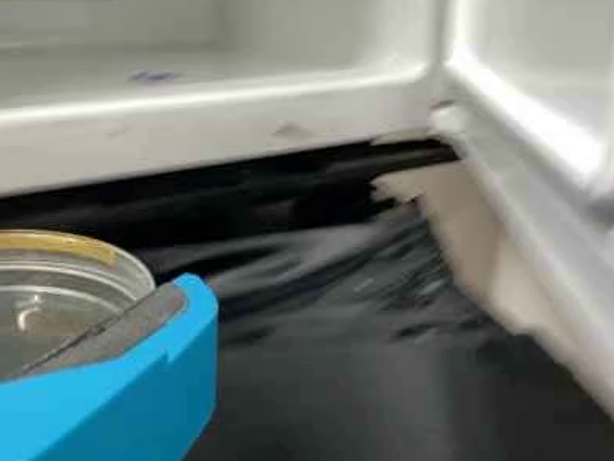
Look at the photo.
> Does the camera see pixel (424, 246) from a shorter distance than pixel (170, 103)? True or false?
false
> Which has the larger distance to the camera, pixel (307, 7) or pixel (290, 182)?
pixel (307, 7)
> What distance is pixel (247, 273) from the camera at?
37.2 cm
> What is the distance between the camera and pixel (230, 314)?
34.9 cm
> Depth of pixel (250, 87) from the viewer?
35.5 cm
